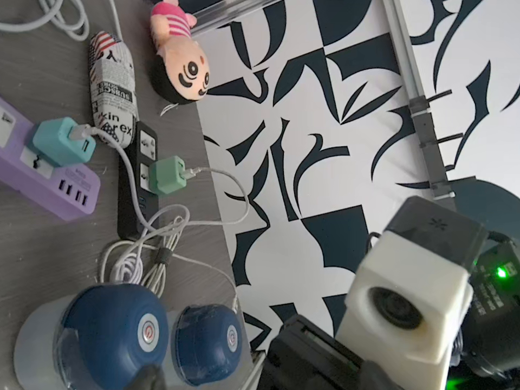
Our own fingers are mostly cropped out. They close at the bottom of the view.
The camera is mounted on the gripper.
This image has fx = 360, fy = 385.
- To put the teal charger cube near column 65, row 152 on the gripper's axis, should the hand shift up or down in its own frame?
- Go down.
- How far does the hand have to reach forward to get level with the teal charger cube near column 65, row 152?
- Around 25.1 cm to go.
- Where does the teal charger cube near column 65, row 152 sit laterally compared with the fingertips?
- It comes to 17.5 cm to the left.
